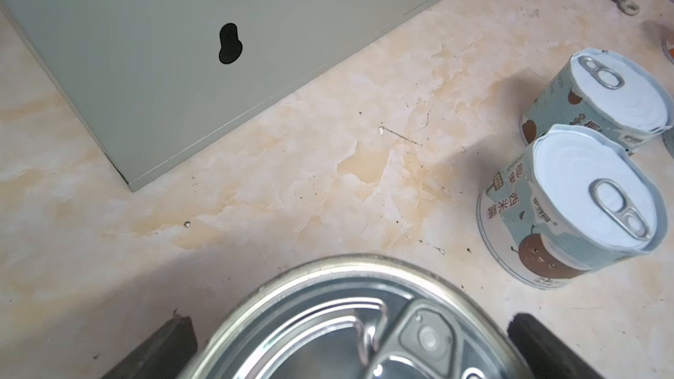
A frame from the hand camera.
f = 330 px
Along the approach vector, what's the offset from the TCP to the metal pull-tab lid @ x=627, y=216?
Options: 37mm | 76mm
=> 76mm
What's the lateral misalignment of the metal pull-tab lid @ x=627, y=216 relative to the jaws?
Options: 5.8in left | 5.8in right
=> 5.8in right
